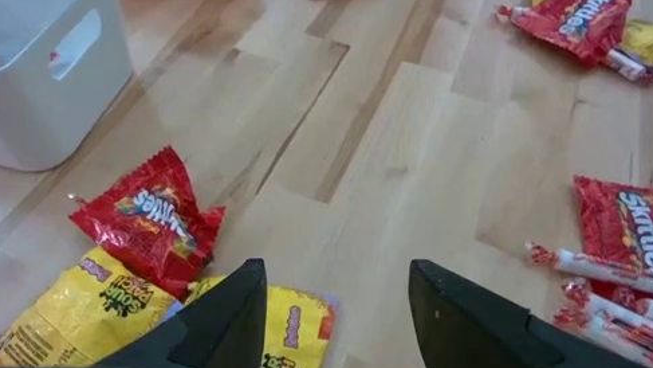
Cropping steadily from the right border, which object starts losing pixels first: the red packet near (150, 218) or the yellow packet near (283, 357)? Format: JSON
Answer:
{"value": "the yellow packet"}
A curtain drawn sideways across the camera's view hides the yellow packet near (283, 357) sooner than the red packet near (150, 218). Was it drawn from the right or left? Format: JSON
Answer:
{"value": "right"}
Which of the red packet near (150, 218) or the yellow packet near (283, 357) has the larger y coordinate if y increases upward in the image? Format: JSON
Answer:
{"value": "the red packet"}
